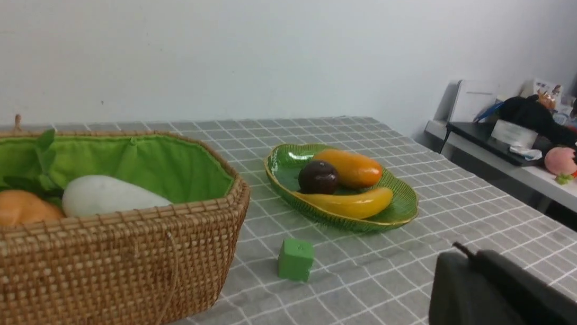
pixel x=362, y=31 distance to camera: 41.2 inches
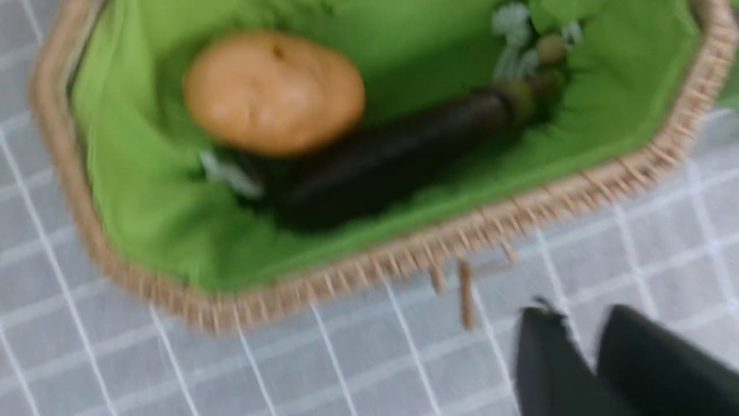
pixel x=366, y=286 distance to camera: 7.8 inches
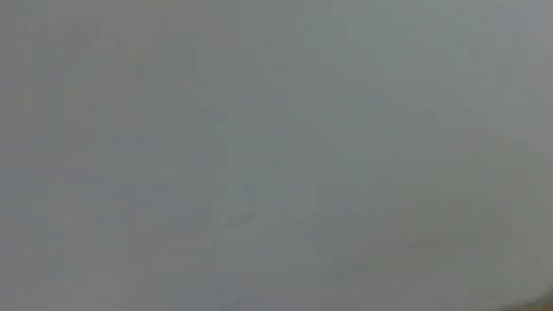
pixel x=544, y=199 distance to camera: 27.1 inches
